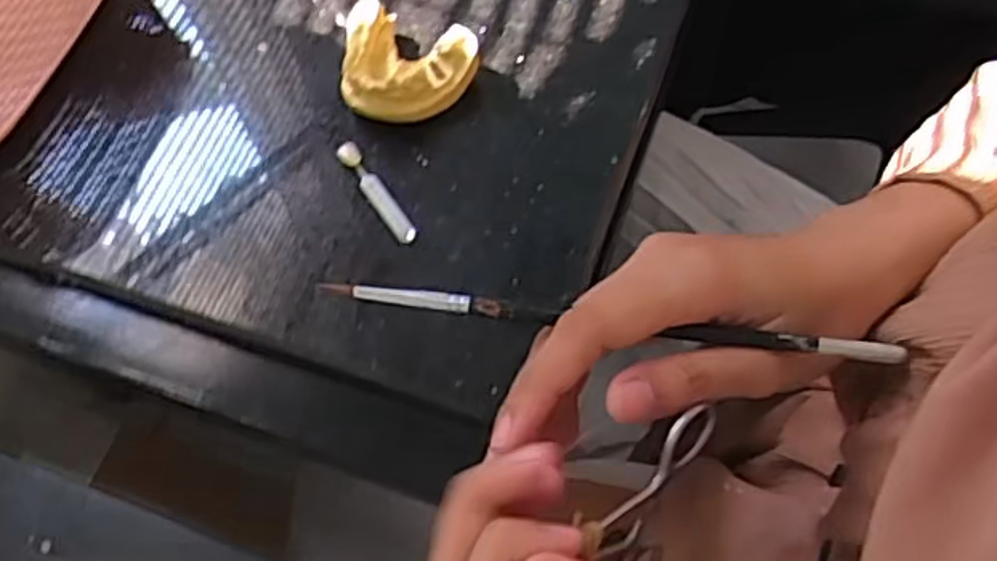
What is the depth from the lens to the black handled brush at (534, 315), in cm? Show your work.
Edge pixels: (322, 288), (908, 356)
Actual size across the line of sight ~ 19.3 cm
Apparent size = sqrt((908 - 322)**2 + (356 - 288)**2) = 590 px
Focal length ~ 910 px
Distance = focal length * actual size / apparent size = 910 * 19.3 / 590 = 29.8 cm
